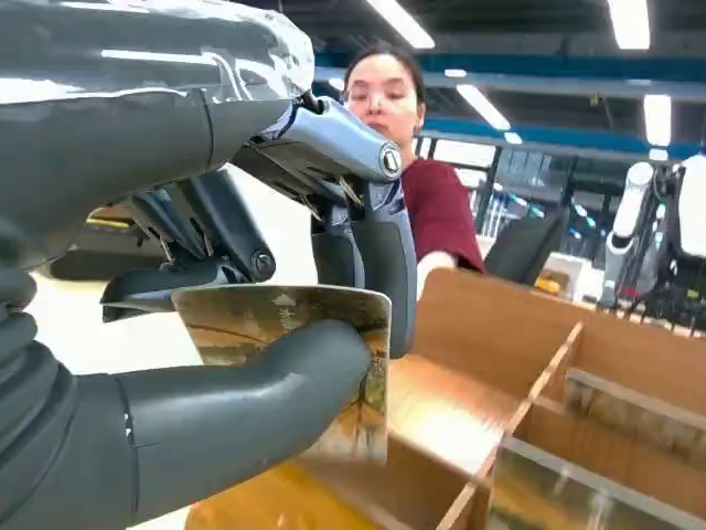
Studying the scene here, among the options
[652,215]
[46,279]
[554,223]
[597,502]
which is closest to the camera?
[597,502]

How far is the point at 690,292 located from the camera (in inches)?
62.51

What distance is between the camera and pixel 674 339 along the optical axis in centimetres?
21.6

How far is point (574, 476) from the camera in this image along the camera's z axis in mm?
109

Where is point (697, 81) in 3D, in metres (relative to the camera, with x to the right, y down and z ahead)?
(2.025, -1.079, 2.696)

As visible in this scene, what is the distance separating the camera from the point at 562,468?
4.38 inches

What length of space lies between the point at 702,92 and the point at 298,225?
308.1 cm

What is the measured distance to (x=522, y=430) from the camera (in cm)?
18.0

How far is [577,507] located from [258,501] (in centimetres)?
10.8

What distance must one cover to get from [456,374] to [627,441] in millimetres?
121

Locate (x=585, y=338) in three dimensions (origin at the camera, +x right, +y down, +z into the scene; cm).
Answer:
(11.9, 3.8, 23.8)

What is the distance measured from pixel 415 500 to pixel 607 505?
76mm

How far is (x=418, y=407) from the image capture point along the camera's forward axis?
0.242m

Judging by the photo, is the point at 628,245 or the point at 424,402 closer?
the point at 424,402

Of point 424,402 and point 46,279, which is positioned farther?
point 46,279

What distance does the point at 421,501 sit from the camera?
0.541 ft

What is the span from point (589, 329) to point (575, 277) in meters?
2.589

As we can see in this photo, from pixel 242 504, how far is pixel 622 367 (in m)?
0.185

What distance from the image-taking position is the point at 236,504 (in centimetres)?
17.6

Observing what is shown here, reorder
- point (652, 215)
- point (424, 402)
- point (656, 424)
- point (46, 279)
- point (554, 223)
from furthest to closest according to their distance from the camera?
point (652, 215) > point (554, 223) > point (46, 279) > point (424, 402) > point (656, 424)

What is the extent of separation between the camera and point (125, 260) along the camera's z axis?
61.4 centimetres

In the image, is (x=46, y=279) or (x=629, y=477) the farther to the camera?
(x=46, y=279)

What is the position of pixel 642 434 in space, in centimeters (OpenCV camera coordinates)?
(9.8, 5.7, 15.6)
